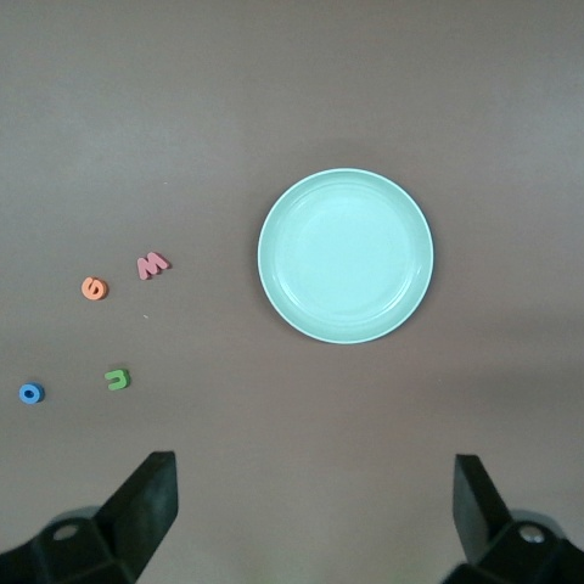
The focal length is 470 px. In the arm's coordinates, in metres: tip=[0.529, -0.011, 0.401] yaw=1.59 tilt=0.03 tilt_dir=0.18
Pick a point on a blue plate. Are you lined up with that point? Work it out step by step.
Blue plate: pixel (346, 252)
Spot straight below the gripper: (337, 295)
Offset right in the image ≈ 0.012 m
Offset up in the image ≈ 0.051 m
Image right, in the arm's axes = (cos(yaw), sin(yaw)) = (cos(1.59), sin(1.59)) = (-0.019, 1.000)
Image up, in the arm's axes = (-sin(yaw), cos(yaw)) = (-1.000, -0.019)
Move = offset right × image right + offset up × image up = 0.012 × (-0.019, 1.000) + 0.051 × (-1.000, -0.019) = (-0.051, 0.011) m
Target = tip + move = (0.529, -0.011) + (-0.051, 0.011) = (0.478, 0.000) m
Length of the move = √((-0.051)² + 0.011²) = 0.052 m
Lined up (within 0.02 m)? 0.052 ≥ 0.02, so no
